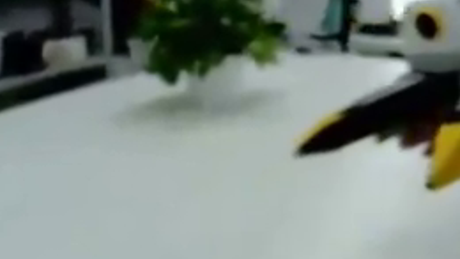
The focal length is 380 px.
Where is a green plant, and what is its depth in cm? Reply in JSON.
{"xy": [199, 27], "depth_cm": 78.3}
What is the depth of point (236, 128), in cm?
74.8
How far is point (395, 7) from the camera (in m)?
4.31
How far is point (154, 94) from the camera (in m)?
1.03
